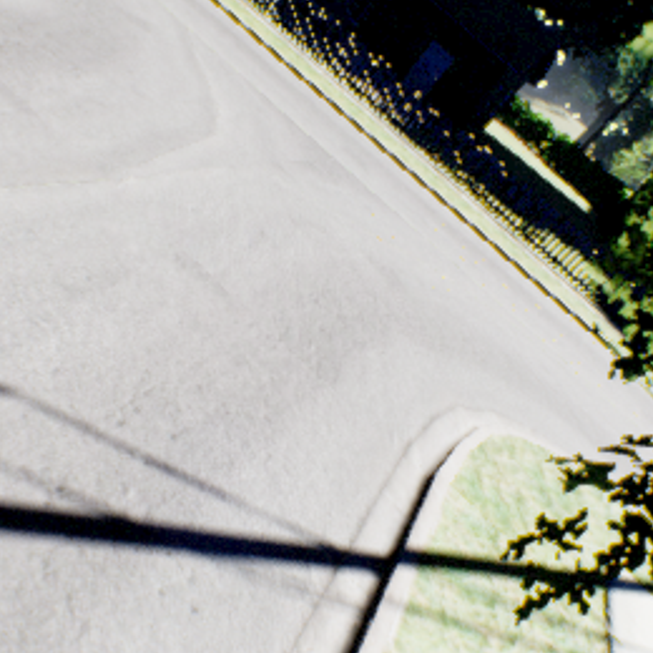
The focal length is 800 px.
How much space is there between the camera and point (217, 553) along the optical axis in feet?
16.6

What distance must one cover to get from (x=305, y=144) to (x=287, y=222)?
453cm

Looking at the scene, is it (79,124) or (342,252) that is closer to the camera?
(79,124)

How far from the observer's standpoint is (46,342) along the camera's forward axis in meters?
5.49

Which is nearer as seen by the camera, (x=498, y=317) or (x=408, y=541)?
(x=408, y=541)

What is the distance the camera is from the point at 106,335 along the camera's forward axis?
19.8 ft

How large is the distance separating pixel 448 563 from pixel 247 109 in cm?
962

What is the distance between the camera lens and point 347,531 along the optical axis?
6226mm

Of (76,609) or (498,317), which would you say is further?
(498,317)

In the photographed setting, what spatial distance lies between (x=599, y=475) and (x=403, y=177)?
15.3 metres

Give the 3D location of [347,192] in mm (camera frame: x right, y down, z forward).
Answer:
(364, -2390, 14154)

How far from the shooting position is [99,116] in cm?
920

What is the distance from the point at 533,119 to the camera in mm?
61840

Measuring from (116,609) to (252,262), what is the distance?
5.19 m

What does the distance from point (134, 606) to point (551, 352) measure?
11.8m

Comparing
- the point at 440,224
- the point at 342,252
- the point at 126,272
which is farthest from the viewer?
the point at 440,224

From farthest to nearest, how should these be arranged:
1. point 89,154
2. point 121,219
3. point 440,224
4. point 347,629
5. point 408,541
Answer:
point 440,224 → point 89,154 → point 121,219 → point 408,541 → point 347,629

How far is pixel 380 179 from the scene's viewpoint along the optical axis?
55.2 ft

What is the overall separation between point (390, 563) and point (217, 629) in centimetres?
199

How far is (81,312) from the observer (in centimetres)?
603

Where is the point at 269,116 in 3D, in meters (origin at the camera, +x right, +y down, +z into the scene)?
(-1.05, -3.87, 14.63)

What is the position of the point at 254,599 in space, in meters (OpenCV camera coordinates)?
(-0.45, 1.67, 4.99)

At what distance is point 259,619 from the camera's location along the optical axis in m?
4.89
